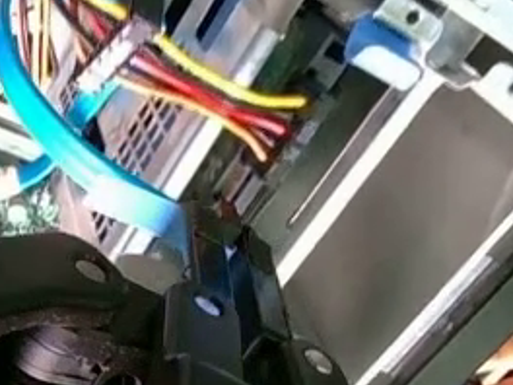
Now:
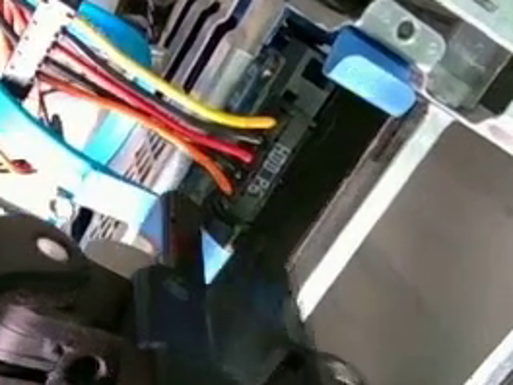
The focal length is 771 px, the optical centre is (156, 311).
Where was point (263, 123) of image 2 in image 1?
[295, 102]
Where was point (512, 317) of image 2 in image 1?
[480, 237]
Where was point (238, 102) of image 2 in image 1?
[267, 75]
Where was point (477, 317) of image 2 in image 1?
[440, 223]
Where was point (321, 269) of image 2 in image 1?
[329, 206]
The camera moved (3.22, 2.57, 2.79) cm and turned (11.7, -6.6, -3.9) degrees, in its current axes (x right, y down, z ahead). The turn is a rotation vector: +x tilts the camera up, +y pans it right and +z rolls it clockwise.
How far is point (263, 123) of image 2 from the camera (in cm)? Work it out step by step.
Same point in image 1: (295, 102)
Lens distortion: small
With the camera's turn undone = (295, 102) rotated by (-11.7, 6.6, 3.9) degrees = (392, 274)
Shift in y = 274 - 123 = 151 px
Pixels from centre = 274 - 311 = -37 px
Depth = (focal length * move down - pixels from centre * move ahead) / shift = (771 * 2.57 - (-37) * 2.79) / 151 = (1981.47 - (-103.23)) / 151 = 2084.7 / 151 = 13.8 cm
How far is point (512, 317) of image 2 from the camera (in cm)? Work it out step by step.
Same point in image 1: (480, 237)
Lens distortion: small
With the camera's turn undone = (480, 237) rotated by (-11.7, 6.6, 3.9) degrees = (591, 422)
Shift in y = 422 - 317 = 105 px
Pixels from centre = 422 - 311 = 111 px
Depth = (focal length * move down - pixels from centre * move ahead) / shift = (771 * 2.57 - 111 * 2.79) / 105 = (1981.47 - 309.69) / 105 = 1671.78 / 105 = 15.9 cm
